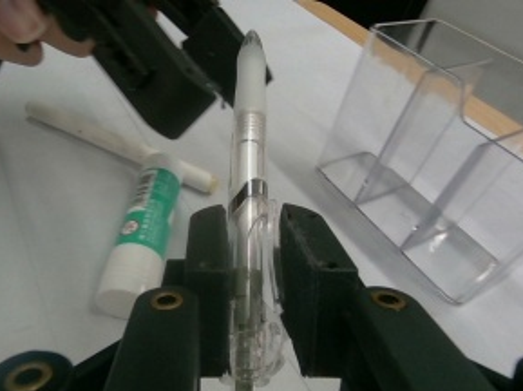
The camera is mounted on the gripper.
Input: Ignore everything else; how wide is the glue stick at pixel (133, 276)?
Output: My estimate is 2.4 cm.
